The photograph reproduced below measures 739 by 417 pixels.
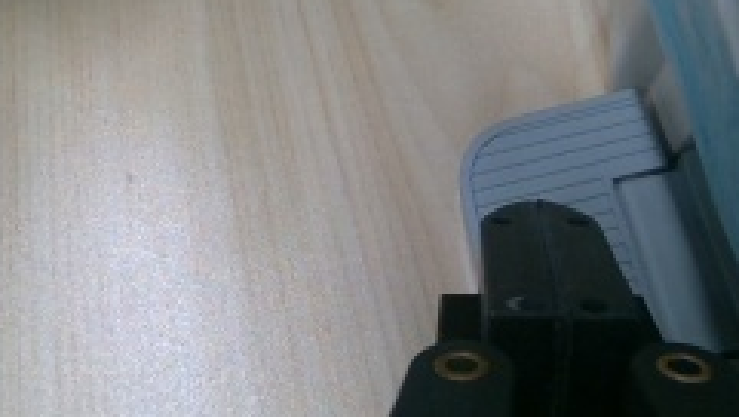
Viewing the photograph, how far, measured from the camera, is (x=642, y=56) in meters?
0.117

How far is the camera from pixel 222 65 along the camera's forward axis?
5.52 inches

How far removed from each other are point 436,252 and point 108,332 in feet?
0.192

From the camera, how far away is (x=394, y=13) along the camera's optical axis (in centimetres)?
14.4

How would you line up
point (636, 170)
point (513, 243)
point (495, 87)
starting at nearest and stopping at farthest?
point (513, 243)
point (636, 170)
point (495, 87)

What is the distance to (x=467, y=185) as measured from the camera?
4.69 inches

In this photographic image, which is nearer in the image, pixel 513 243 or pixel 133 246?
pixel 513 243

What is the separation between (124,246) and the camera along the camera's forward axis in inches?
5.00

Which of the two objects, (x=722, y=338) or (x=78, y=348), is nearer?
(x=722, y=338)

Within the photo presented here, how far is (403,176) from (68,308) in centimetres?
6.3

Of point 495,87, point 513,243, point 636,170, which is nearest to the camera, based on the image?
point 513,243

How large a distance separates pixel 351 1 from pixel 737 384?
0.112 meters

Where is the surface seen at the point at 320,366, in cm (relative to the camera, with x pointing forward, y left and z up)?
(11.8, 0.8, -2.7)

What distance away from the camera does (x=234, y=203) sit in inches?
5.09

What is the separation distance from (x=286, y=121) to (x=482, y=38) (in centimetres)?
4.5

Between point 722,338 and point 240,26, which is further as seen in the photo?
point 240,26

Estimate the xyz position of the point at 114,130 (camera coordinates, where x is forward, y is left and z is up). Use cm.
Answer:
(13.6, 4.8, 1.5)

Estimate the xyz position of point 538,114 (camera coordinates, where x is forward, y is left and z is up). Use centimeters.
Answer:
(12.0, -3.1, 1.7)

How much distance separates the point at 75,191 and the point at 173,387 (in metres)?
0.042

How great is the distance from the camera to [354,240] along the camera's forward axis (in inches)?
4.97

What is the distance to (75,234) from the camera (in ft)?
0.420

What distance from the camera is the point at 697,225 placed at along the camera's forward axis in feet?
0.357

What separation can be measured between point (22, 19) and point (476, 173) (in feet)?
0.320
